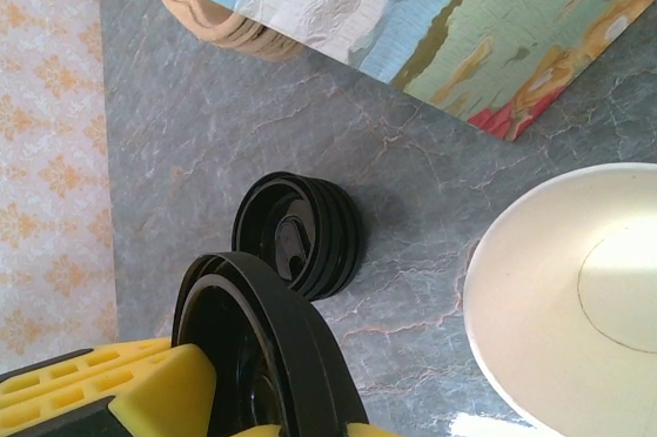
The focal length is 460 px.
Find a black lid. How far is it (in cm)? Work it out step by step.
Pixel: (295, 222)
Edge pixels: (247, 192), (358, 266)
Apparent size = sqrt((358 - 247)^2 + (266 - 192)^2) = 133 px
Actual size ≈ 9.6 cm
Depth = focal length * actual size / apparent size = 460 * 9.6 / 133 = 33.2 cm
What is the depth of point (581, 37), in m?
0.213
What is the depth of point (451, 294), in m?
0.287
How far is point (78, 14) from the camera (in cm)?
67.6
